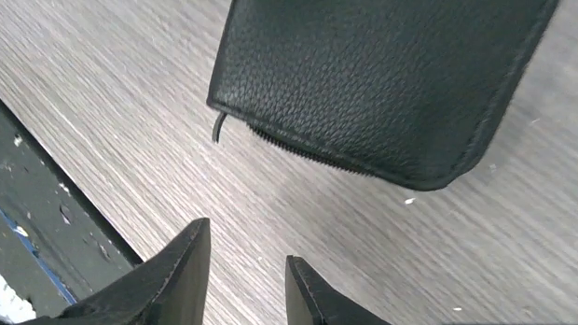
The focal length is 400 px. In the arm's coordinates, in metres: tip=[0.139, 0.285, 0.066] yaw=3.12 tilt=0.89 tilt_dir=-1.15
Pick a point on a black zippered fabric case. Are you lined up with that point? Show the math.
Black zippered fabric case: pixel (368, 78)
Going straight down, the gripper lands at: (297, 242)
Gap right in the picture ≈ 0.040 m
Gap up in the picture ≈ 0.066 m
Picture right, in the arm's axes = (cos(yaw), sin(yaw)) = (cos(3.12), sin(3.12)) = (-1.000, 0.022)
Picture up, in the arm's axes = (-sin(yaw), cos(yaw)) = (-0.022, -1.000)
Move = gap right × picture right + gap up × picture up = 0.040 × (-1.000, 0.022) + 0.066 × (-0.022, -1.000) = (-0.041, -0.065) m
Target = tip + move = (0.139, 0.285) + (-0.041, -0.065) = (0.098, 0.220) m
Distance to move = √((-0.041)² + (-0.065)²) = 0.077 m
Lined up (within 0.02 m)? 0.077 ≥ 0.02, so no
